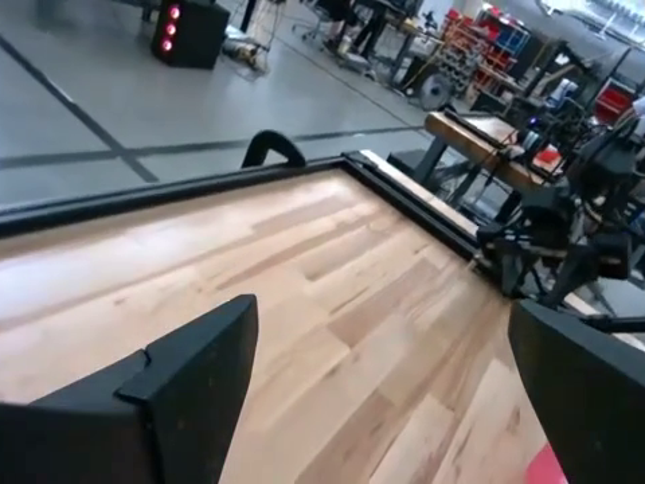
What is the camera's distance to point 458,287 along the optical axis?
26.39 inches

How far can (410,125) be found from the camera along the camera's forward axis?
16.059 ft

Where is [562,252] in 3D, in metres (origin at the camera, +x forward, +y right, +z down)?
(0.540, 0.310, 0.013)

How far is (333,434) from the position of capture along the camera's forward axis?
37.0 centimetres

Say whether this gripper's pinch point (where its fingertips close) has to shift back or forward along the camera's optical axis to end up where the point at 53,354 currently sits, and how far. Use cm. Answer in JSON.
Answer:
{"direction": "forward", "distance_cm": 22.3}

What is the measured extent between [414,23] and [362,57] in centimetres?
75.8

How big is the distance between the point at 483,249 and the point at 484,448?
0.949 ft

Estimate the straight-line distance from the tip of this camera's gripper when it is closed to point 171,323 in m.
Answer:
0.330

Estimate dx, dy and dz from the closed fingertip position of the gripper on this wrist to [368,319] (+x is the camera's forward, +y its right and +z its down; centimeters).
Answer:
(40.8, 3.9, 7.2)

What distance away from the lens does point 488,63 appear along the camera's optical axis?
424.0 centimetres

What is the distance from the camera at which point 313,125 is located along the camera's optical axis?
3.698 metres

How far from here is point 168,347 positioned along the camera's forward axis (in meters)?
0.077

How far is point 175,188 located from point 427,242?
42.8 cm

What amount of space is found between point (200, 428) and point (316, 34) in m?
6.145

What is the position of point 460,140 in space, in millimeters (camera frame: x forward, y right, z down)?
(1762, 570, -418)

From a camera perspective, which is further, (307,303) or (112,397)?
(307,303)

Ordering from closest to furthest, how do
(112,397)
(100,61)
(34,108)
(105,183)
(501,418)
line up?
(112,397) → (501,418) → (105,183) → (34,108) → (100,61)

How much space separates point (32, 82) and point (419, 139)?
133.46 inches

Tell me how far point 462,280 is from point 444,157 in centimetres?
174.7

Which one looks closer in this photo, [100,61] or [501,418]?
[501,418]

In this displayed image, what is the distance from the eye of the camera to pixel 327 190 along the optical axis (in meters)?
0.753

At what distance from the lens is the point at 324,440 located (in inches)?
14.27

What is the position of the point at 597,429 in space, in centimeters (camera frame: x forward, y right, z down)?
(7.2, 4.8, 3.3)

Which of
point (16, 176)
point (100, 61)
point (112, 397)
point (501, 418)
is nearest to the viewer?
point (112, 397)

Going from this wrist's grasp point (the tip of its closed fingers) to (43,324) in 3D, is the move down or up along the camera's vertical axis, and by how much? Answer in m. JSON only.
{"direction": "down", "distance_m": 0.044}

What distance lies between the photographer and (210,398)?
0.262ft

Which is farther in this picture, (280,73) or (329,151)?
(280,73)
